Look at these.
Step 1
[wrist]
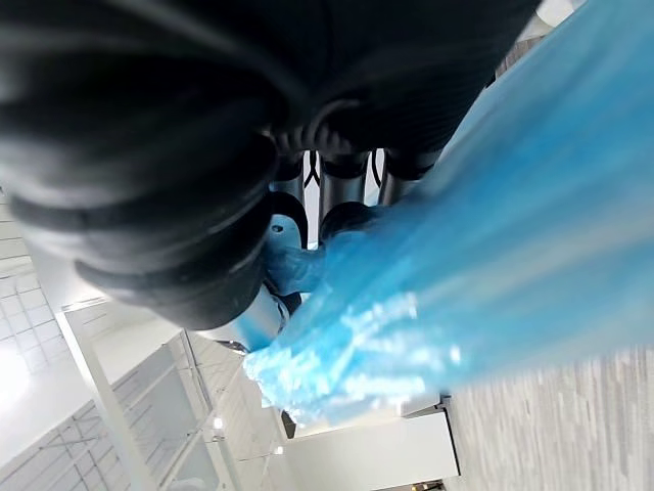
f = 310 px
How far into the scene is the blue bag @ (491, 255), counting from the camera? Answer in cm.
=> 6.5 centimeters.
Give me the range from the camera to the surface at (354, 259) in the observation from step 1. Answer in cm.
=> 8.0 centimeters.
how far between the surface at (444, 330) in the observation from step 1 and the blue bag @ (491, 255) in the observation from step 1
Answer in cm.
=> 1.9 centimeters.
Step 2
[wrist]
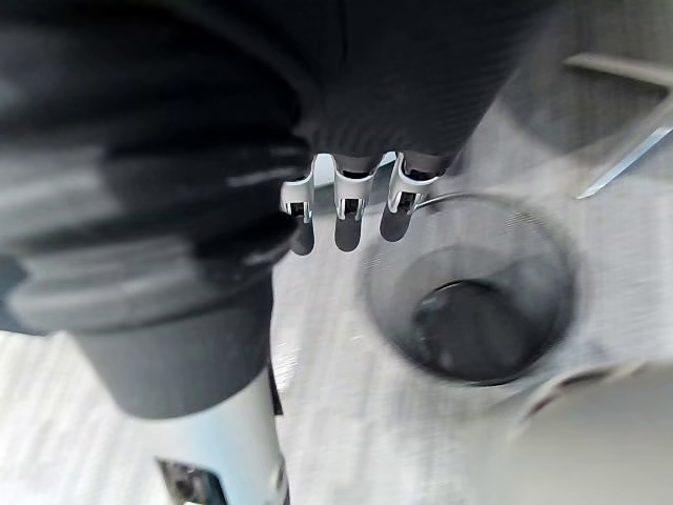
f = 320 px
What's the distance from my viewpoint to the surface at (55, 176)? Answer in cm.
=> 4.0 centimeters.
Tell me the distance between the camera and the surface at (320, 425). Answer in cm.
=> 57.6 centimeters.
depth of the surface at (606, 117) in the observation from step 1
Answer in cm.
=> 8.8 centimeters.
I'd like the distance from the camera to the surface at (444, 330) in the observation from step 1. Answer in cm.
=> 6.7 centimeters.
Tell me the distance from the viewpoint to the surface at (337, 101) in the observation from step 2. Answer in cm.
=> 6.4 centimeters.
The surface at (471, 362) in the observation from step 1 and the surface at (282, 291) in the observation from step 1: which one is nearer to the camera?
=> The surface at (471, 362) in the observation from step 1.
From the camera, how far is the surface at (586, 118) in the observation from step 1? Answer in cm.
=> 9.0 centimeters.
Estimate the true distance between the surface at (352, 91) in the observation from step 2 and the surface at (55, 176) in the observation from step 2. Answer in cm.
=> 5.0 centimeters.
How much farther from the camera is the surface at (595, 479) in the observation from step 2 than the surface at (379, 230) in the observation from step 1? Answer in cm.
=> 6.8 centimeters.
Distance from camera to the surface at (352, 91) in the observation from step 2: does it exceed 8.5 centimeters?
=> No.
